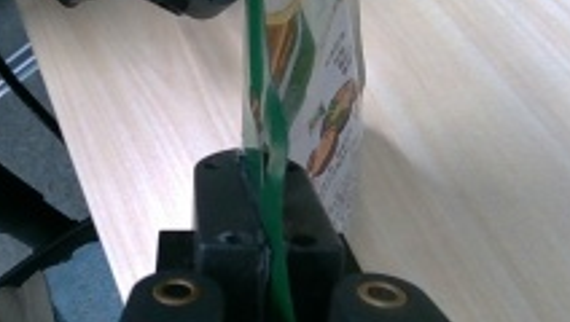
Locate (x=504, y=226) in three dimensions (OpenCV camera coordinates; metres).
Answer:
(0.077, 0.024, 0.226)

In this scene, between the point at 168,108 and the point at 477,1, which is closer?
the point at 477,1

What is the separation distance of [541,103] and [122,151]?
0.609 feet

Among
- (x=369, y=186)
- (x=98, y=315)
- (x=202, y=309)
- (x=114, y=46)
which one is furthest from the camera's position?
(x=98, y=315)

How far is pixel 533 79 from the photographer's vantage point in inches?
9.30

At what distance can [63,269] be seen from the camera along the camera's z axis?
0.404 meters

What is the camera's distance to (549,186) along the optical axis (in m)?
0.225

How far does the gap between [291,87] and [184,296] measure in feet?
0.165

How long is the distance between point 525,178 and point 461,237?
0.102ft

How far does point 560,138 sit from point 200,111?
0.149 metres

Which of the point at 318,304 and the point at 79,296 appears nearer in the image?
the point at 318,304

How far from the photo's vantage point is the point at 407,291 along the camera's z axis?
7.4 cm

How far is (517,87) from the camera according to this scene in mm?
237

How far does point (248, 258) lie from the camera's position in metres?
0.077

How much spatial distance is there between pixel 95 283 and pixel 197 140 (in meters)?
0.162

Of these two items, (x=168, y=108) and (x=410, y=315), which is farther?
(x=168, y=108)

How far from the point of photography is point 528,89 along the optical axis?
23.6cm

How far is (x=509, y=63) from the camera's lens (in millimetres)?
241

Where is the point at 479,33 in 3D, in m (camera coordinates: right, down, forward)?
(0.076, -0.051, 0.248)

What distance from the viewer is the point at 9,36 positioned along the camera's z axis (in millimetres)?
1274

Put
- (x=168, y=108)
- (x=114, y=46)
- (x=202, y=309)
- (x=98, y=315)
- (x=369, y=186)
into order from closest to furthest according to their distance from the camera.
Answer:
(x=202, y=309) < (x=369, y=186) < (x=168, y=108) < (x=114, y=46) < (x=98, y=315)

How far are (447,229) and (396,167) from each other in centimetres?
3.1

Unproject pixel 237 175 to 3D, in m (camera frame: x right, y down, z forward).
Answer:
(-0.008, 0.003, 0.102)
